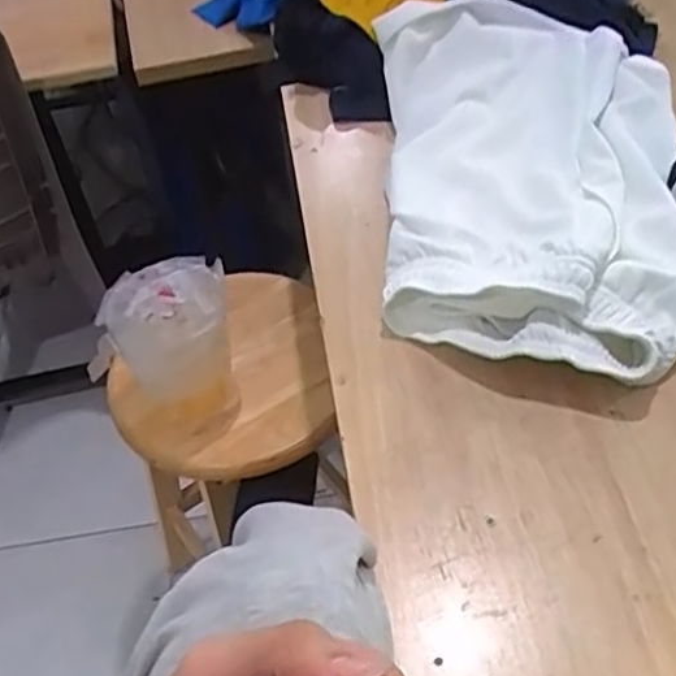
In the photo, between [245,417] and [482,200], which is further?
[245,417]

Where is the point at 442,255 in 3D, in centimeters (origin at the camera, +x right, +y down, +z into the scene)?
(8.7, -6.9, 64.0)

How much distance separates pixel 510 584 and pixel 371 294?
0.291 m

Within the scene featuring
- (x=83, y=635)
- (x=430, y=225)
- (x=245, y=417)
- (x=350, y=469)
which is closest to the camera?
(x=350, y=469)

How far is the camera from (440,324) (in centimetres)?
63.8

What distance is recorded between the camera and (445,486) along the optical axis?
21.57 inches

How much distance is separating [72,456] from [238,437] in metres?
0.897

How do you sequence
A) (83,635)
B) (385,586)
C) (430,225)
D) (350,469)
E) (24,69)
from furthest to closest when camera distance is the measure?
(83,635) → (24,69) → (430,225) → (350,469) → (385,586)

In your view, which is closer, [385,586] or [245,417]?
[385,586]

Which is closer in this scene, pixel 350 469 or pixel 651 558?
pixel 651 558

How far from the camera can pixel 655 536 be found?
0.513m

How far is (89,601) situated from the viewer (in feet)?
4.866

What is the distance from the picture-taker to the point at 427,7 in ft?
2.852

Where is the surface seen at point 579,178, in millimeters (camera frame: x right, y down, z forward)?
(219, -145, 696)

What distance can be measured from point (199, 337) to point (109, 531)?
0.900 m

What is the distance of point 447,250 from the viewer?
64.5 centimetres

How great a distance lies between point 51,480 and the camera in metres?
1.592

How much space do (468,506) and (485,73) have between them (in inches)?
20.09

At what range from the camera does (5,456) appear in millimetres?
1707

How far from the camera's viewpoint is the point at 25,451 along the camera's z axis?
1.669 meters

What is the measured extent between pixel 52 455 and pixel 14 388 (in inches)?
7.98

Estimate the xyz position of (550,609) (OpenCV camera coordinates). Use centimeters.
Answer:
(13.4, 17.1, 48.7)

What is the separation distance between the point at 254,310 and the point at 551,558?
53.8cm
